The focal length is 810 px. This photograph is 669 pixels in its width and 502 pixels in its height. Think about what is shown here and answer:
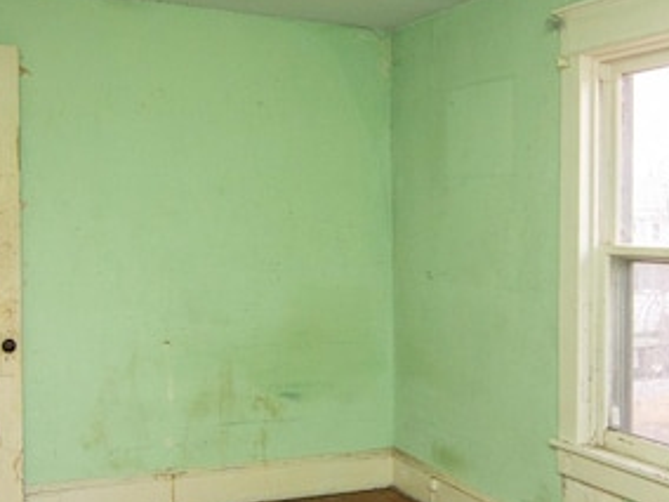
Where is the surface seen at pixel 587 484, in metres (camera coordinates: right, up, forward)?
(0.98, -0.90, 3.15)

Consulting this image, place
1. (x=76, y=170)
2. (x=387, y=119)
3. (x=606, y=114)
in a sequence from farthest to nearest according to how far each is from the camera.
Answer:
(x=387, y=119)
(x=76, y=170)
(x=606, y=114)

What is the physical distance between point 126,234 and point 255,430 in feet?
3.98

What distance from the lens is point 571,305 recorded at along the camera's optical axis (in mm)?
3213

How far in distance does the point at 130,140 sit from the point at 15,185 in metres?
0.58

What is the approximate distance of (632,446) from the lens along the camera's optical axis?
305 cm

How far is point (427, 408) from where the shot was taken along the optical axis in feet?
13.8

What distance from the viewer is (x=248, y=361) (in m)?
4.21

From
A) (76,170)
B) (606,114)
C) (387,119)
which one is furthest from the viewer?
(387,119)

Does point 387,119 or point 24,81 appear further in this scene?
point 387,119

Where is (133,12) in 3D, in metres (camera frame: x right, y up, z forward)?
(-0.97, 1.15, 3.87)

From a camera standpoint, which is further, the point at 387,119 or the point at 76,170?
the point at 387,119

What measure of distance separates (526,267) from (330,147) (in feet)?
4.49

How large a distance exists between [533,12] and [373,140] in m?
1.29

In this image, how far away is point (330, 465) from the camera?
4376 mm

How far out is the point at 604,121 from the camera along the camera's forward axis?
317cm

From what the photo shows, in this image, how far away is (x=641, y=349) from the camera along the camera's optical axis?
10.1 ft

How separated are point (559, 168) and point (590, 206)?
204mm

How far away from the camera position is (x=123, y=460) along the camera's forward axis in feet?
13.0

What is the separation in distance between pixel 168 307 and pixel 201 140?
85 cm

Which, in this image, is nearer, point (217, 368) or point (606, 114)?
point (606, 114)

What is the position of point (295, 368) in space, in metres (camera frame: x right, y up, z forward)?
(-0.21, -0.62, 4.32)

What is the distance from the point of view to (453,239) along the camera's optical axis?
3973mm
